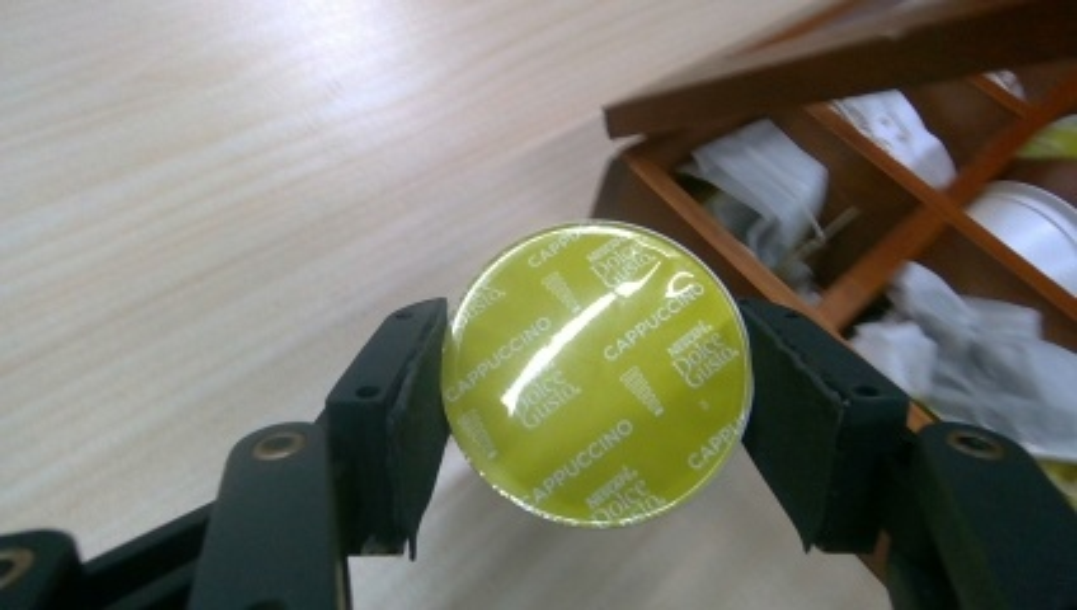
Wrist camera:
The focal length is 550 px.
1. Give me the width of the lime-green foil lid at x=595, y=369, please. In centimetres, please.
4.5 centimetres.
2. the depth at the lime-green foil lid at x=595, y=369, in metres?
0.080 metres.
